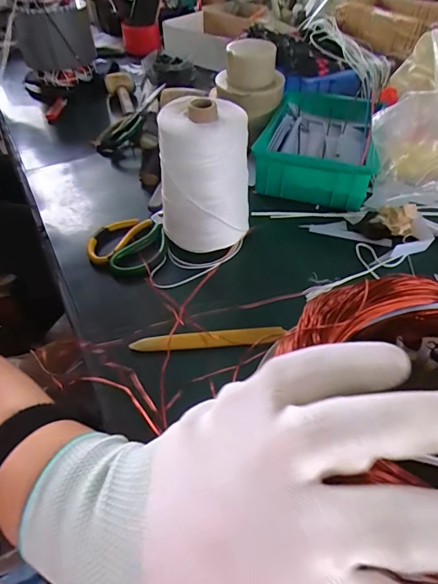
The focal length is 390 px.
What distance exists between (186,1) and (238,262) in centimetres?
116.4

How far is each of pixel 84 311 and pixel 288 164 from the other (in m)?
0.343

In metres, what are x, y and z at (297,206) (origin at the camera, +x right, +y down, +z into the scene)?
(0.119, -0.129, 0.593)

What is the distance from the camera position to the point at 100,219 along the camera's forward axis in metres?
0.562

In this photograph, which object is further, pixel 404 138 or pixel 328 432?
pixel 404 138

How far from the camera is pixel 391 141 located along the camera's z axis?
559mm

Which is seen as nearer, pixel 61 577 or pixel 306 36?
pixel 61 577

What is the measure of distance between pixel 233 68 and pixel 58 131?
1.292 feet

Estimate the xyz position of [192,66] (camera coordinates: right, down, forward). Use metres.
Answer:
(-0.065, -0.546, 0.947)

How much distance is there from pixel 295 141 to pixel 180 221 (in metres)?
0.267

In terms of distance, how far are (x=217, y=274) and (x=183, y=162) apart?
0.482 feet

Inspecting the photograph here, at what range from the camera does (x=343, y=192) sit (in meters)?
0.569

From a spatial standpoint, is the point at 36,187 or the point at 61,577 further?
the point at 36,187

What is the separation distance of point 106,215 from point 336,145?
14.76 inches

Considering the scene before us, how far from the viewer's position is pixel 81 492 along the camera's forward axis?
169 mm

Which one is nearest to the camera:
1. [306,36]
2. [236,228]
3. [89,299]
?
[89,299]

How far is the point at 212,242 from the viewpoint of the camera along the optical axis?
51.5 cm

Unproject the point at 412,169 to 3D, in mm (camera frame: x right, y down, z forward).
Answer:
(292, -185, 591)

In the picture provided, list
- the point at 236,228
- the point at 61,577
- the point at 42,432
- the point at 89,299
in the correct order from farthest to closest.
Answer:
1. the point at 236,228
2. the point at 89,299
3. the point at 42,432
4. the point at 61,577

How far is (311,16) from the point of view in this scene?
97.7cm

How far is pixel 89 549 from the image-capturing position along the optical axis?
158 millimetres

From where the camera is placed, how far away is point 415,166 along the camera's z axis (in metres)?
0.588

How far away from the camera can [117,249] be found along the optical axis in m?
0.517
